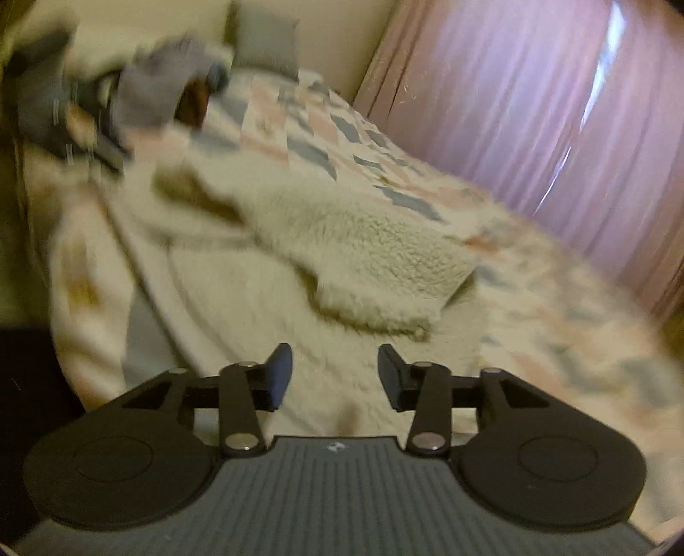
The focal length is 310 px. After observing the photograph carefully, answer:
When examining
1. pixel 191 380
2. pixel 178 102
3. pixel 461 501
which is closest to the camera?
pixel 461 501

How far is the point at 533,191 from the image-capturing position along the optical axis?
1.628 m

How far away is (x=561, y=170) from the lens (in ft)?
4.857

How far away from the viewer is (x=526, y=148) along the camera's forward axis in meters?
1.576

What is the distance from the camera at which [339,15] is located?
1.580 m

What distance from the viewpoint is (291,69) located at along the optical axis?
1377 millimetres

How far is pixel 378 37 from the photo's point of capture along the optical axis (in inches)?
77.50

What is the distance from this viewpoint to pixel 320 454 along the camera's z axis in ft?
0.179

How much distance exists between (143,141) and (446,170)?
186.0cm

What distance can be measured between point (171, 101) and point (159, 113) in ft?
0.125

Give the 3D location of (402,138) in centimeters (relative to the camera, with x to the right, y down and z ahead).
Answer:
(46.4, -93.4, 206.8)

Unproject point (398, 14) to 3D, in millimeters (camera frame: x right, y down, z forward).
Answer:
(456, -1863, 1718)

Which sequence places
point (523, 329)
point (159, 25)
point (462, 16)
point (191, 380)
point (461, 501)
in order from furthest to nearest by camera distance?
point (462, 16) → point (159, 25) → point (523, 329) → point (191, 380) → point (461, 501)

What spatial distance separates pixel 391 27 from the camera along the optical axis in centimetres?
178.9

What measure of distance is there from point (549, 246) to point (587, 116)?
1.075 meters

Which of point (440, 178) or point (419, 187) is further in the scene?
point (440, 178)

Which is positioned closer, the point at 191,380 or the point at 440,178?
the point at 191,380

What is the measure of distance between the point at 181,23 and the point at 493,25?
1817 millimetres

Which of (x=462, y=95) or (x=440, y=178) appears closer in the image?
(x=440, y=178)

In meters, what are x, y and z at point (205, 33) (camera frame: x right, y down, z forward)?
(-0.611, -1.123, 1.098)

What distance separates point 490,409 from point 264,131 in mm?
815

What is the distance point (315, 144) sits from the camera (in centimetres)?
84.4

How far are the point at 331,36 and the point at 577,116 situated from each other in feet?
5.296
